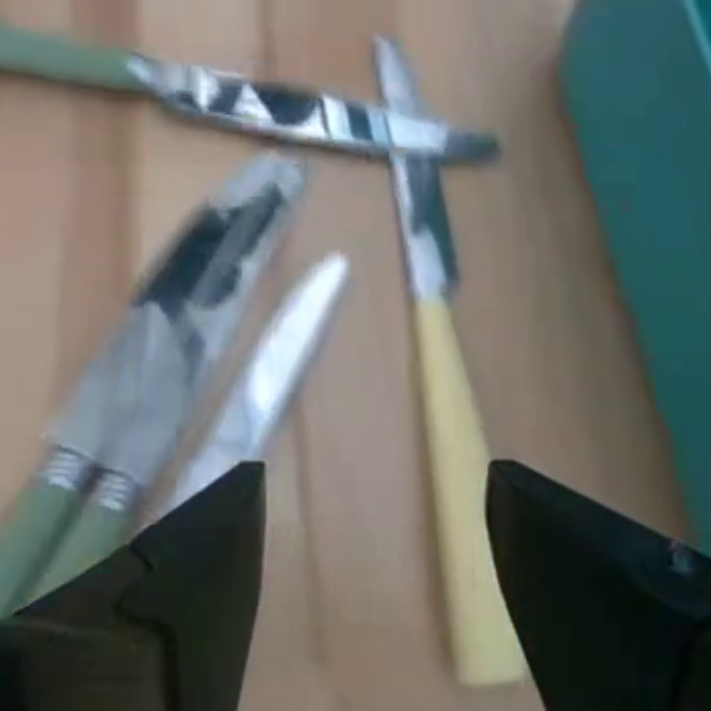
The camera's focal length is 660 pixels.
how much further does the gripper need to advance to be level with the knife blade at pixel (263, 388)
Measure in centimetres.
Around 7.8 centimetres
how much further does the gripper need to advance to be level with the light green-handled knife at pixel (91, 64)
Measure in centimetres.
Around 14.3 centimetres
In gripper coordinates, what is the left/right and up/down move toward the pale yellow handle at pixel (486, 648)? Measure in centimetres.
Right: 3.2 centimetres, down: 6.6 centimetres
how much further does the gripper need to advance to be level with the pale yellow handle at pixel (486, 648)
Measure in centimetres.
Around 3.3 centimetres
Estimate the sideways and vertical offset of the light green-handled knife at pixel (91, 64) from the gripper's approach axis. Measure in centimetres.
Left: 8.4 centimetres, up: 7.4 centimetres
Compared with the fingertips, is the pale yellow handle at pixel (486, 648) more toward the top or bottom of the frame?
Bottom
